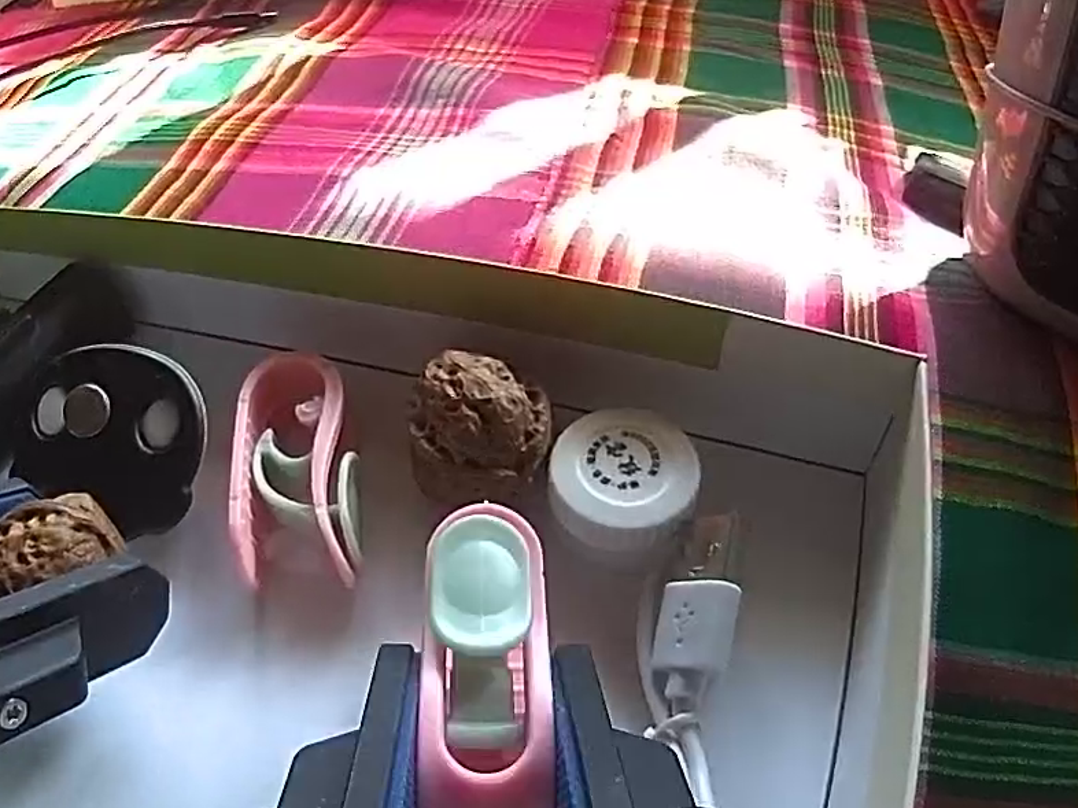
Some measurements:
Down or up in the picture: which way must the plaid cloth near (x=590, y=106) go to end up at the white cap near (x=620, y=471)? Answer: Down
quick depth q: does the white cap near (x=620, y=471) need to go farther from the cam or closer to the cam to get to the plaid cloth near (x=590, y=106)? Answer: Farther
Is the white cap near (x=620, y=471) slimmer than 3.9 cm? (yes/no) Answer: Yes
